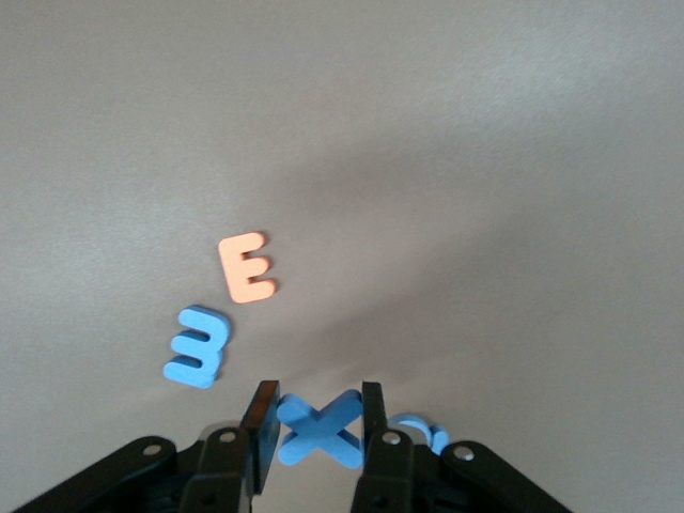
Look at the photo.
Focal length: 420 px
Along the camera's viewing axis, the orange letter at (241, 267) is 8in out.
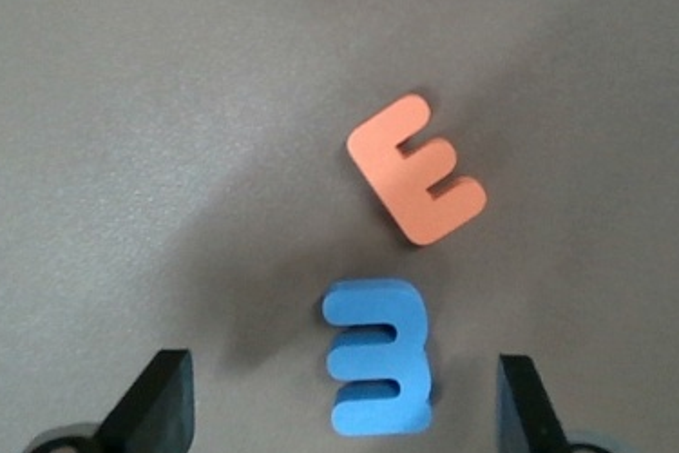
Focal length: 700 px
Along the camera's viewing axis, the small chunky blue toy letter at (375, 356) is 7in out.
